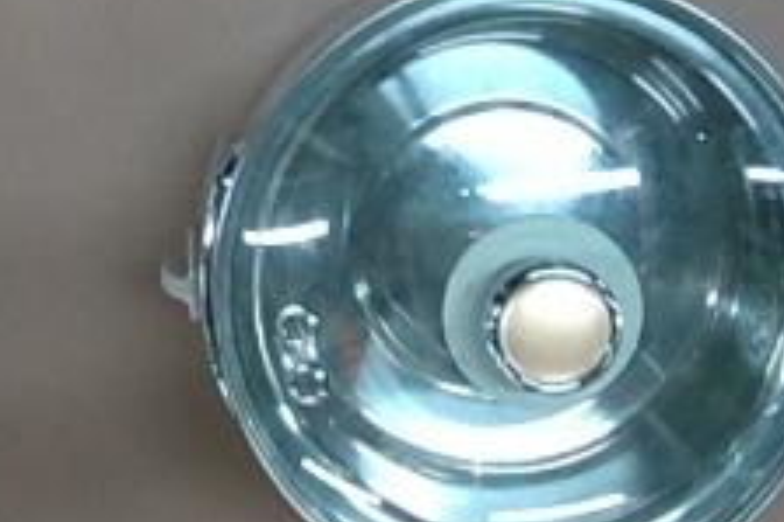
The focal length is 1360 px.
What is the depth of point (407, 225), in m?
0.60
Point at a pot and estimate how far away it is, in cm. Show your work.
Pixel: (516, 285)
Edges: (301, 514), (758, 56)
Size in pixels = √((758 - 301)² + (514 - 56)²) = 647 px
Physical size ≈ 24.5 cm
Depth = focal length × physical size / size in pixels = 1360 × 24.5 / 647 = 51.5 cm
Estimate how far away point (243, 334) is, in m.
0.53
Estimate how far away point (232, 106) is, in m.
0.63
